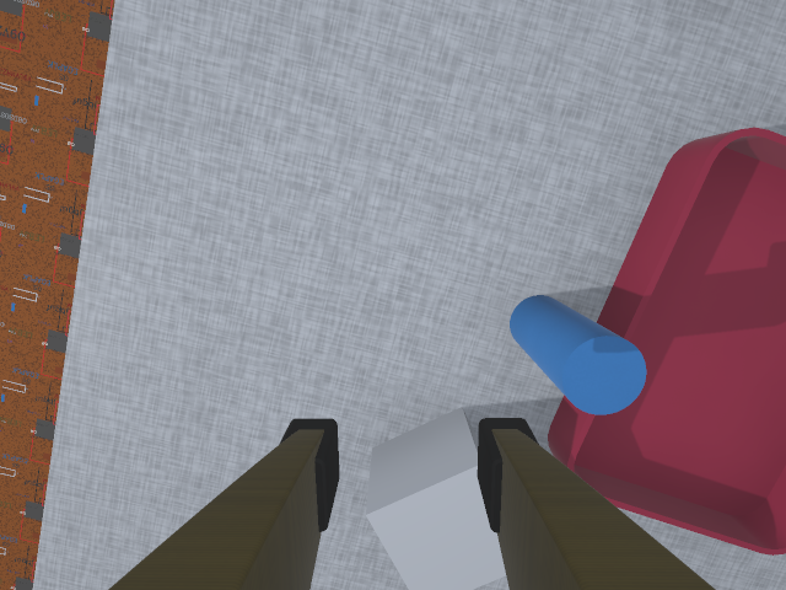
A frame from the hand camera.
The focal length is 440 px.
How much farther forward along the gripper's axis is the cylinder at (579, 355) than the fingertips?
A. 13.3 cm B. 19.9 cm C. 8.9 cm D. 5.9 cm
D. 5.9 cm
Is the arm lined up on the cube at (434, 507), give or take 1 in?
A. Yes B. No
B. No
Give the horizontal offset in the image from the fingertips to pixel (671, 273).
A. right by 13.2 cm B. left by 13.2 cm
A. right by 13.2 cm
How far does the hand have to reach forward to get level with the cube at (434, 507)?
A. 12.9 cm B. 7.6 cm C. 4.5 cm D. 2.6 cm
B. 7.6 cm
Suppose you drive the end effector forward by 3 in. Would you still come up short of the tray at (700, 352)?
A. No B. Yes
B. Yes
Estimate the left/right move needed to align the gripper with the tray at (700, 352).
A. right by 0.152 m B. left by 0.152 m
A. right by 0.152 m
